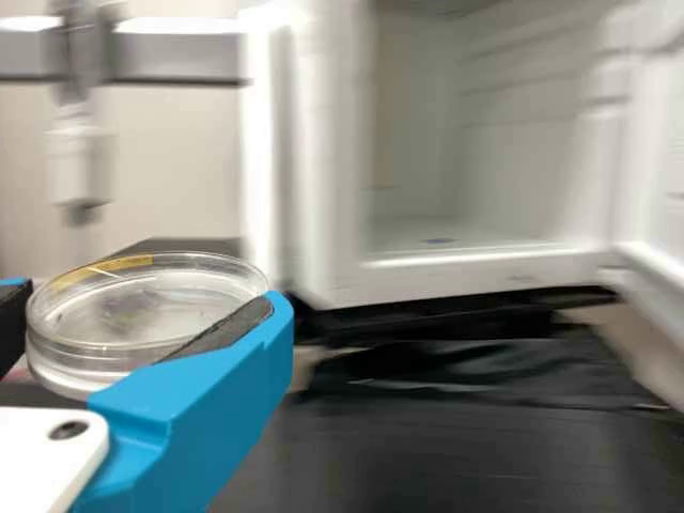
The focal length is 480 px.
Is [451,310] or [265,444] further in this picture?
[451,310]

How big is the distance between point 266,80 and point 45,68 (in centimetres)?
16.4

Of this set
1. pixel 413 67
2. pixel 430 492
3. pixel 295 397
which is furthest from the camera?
pixel 413 67

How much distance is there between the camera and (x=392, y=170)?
0.703 m

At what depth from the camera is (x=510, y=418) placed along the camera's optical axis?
1.130ft

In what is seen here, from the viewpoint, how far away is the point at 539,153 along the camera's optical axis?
54.7 cm

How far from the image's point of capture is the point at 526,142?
1.855 feet

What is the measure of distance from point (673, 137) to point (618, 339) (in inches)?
7.49

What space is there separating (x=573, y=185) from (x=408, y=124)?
266mm

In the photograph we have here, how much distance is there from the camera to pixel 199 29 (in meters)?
0.388

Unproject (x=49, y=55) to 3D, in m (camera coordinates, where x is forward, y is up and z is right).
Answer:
(0.357, 0.149, -0.216)

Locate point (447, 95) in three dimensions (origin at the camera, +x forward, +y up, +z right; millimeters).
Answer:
(694, 230, 152)

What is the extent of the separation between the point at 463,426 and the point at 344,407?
85 mm

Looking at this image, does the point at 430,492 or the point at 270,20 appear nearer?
the point at 430,492

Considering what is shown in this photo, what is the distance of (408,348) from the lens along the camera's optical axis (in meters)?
0.449

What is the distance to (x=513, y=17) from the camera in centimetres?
58.1

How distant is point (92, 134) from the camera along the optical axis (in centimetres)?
38.6

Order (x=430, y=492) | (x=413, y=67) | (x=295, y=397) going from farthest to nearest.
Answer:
(x=413, y=67), (x=295, y=397), (x=430, y=492)

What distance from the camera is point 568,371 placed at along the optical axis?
41.8cm

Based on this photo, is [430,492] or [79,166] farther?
[79,166]

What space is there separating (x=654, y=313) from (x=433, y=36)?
476 mm

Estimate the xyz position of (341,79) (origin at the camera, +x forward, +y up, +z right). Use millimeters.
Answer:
(355, 130, 0)

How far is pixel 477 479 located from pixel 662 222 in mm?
262
